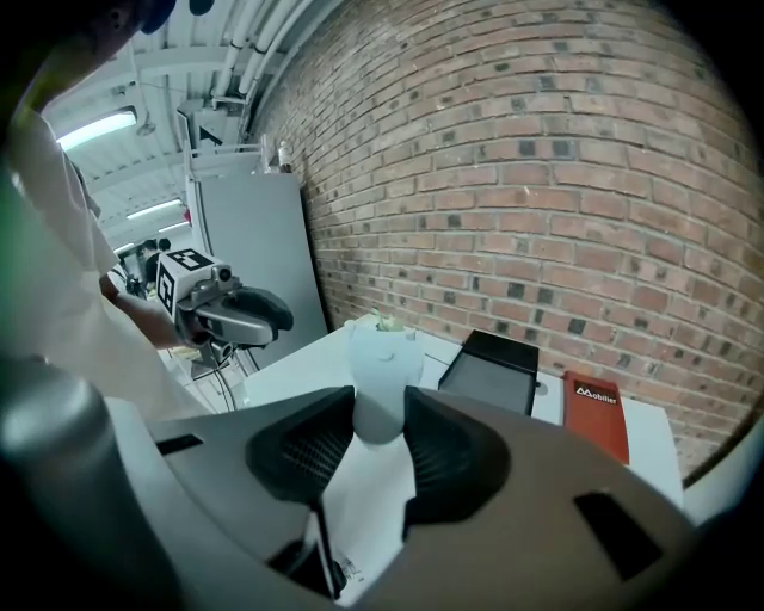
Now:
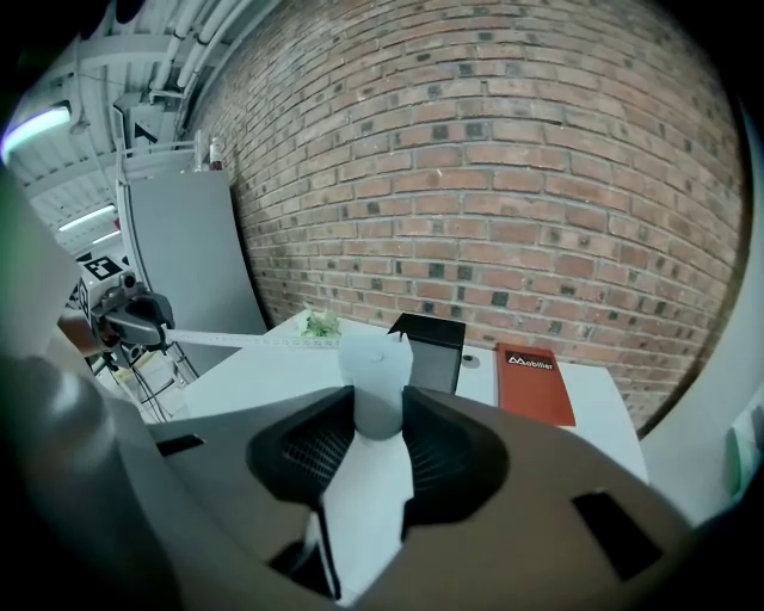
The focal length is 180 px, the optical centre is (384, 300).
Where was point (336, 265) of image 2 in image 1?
[407, 274]
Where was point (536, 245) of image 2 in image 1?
[617, 274]
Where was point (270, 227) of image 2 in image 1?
[340, 231]
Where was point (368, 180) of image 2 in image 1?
[449, 192]
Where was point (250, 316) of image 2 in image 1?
[312, 315]
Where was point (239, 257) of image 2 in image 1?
[306, 257]
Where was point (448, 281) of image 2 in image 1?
[527, 302]
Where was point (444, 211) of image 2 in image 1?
[530, 231]
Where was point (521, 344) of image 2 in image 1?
[588, 374]
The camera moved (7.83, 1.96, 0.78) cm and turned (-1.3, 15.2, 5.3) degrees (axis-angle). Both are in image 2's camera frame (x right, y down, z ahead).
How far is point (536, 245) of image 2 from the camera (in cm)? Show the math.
Same point in image 1: (617, 274)
Lens distortion: too large to triangulate
Estimated depth: about 34.0 cm
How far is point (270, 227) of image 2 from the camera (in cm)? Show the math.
Same point in image 1: (340, 231)
Lens distortion: too large to triangulate
Estimated depth: about 72.7 cm
